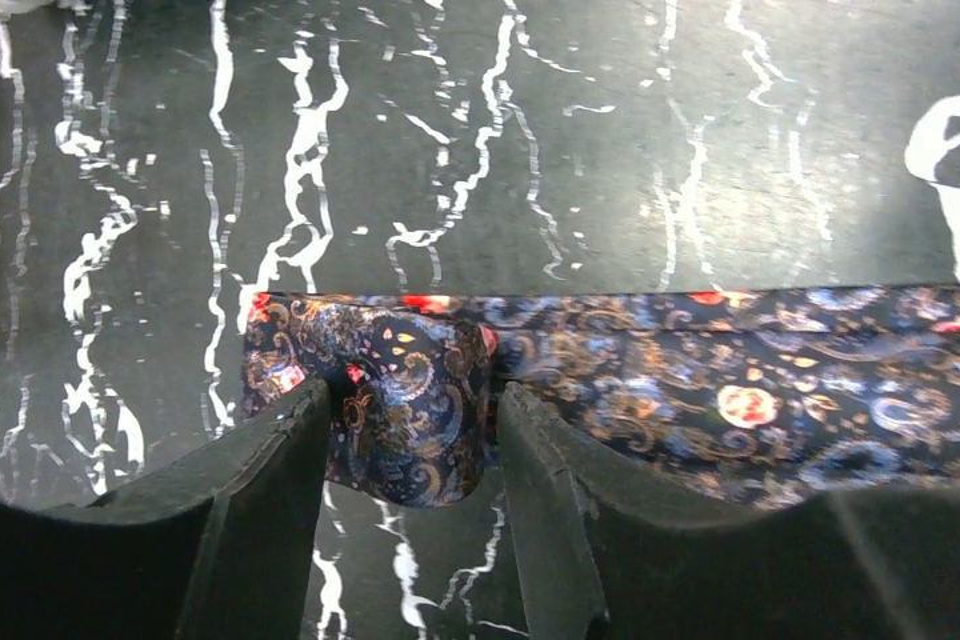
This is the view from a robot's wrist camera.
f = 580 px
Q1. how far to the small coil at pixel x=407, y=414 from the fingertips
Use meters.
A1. 0.020

